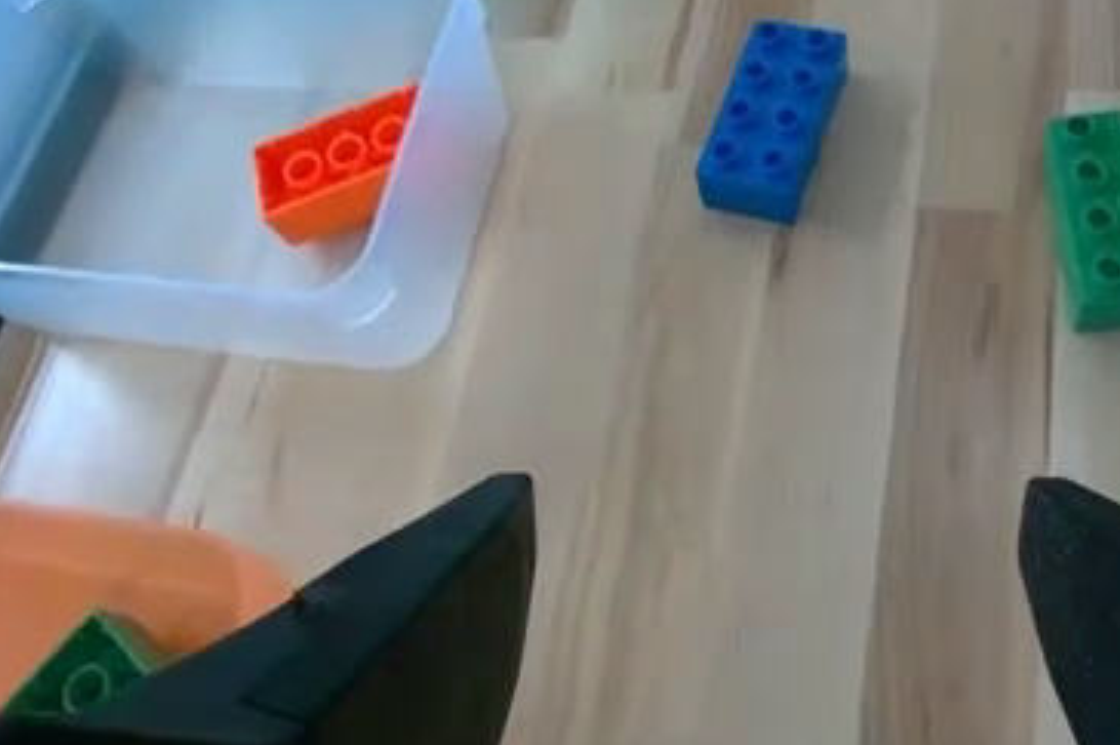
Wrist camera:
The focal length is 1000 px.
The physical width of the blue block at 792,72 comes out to 3.3 cm.
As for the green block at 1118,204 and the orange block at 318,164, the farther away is the orange block.
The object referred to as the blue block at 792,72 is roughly 6.5 cm long.
